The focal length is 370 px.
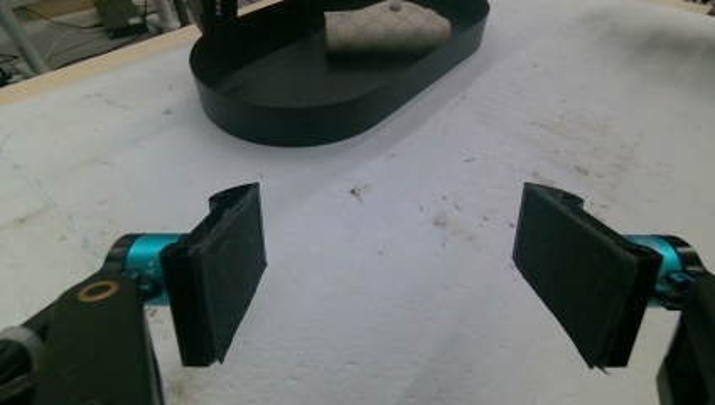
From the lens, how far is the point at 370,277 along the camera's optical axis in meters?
0.17

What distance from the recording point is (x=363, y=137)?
0.25m

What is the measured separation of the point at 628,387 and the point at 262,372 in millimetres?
145

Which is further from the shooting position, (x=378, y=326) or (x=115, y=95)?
(x=115, y=95)

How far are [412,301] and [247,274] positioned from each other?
97 millimetres

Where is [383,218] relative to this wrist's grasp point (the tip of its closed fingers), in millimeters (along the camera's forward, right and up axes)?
(87, 5, -1)

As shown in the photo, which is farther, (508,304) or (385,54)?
(385,54)

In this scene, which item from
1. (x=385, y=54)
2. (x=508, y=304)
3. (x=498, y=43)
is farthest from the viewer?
(x=498, y=43)

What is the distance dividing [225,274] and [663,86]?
15.35 inches

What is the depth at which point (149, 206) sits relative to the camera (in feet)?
0.66

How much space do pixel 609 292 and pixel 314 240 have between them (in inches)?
5.42

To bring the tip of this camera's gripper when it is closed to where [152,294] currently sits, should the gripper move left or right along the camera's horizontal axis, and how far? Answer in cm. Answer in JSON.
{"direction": "left", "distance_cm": 5.2}

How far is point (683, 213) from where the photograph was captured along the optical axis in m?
0.21

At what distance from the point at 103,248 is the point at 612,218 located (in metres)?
0.27

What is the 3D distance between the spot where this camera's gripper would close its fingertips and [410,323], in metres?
0.07

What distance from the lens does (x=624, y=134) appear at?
0.858 feet

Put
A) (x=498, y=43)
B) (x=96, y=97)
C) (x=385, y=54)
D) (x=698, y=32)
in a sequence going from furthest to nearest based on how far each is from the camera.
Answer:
(x=698, y=32) > (x=498, y=43) > (x=385, y=54) > (x=96, y=97)

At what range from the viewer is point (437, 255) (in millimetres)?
185

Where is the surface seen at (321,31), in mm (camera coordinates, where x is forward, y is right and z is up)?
(362, -36, 170)

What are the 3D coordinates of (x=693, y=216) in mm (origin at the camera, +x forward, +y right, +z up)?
(208, 193, -8)

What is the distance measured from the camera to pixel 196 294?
7.0 cm

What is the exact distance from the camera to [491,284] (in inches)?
6.87

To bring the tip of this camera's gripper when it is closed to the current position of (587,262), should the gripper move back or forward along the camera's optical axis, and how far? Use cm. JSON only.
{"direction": "back", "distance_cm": 3.6}

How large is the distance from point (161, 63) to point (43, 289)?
21.9cm

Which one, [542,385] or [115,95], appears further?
[115,95]

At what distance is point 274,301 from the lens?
0.17 m

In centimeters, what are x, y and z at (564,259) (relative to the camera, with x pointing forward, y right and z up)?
(8.5, 4.8, -1.3)
